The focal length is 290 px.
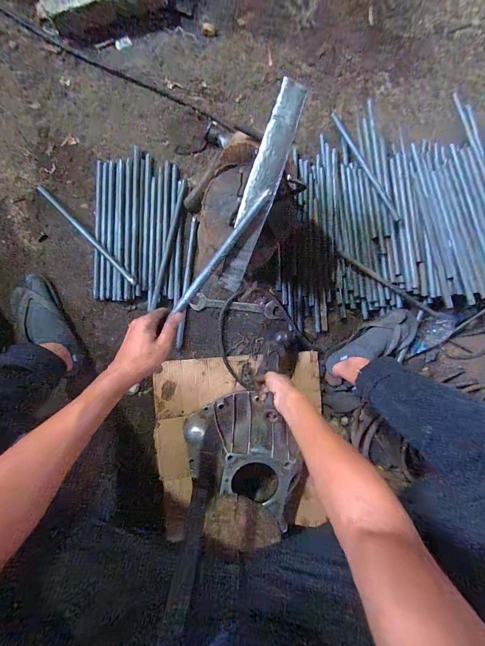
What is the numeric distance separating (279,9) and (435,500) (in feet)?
4.433

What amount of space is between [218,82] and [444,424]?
107.5 cm

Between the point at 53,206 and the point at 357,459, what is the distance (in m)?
0.840

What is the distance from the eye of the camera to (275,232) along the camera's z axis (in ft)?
2.492

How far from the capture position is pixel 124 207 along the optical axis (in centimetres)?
71.6

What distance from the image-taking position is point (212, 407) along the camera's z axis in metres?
0.763

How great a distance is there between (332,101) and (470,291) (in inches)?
24.21

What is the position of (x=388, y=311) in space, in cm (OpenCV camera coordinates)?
(39.1, -3.1, 78.5)

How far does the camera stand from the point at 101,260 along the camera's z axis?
0.713 metres

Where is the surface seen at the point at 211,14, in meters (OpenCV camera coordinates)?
(-0.079, -0.782, 0.741)

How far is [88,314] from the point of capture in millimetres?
719

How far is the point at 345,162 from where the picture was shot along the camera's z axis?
782 millimetres

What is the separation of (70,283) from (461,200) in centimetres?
97.6

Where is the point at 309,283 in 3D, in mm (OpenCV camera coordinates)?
(176, -104, 768)

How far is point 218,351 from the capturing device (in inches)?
30.67

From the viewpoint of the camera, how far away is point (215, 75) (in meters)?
0.751

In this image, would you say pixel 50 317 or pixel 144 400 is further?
pixel 144 400

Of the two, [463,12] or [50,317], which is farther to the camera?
[463,12]

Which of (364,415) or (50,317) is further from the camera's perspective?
(364,415)

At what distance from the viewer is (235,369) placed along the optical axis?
785 millimetres

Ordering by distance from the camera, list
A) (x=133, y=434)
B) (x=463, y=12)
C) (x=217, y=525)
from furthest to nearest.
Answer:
(x=463, y=12) → (x=133, y=434) → (x=217, y=525)

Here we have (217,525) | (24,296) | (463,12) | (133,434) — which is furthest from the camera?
(463,12)

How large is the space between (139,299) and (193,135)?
0.438 meters
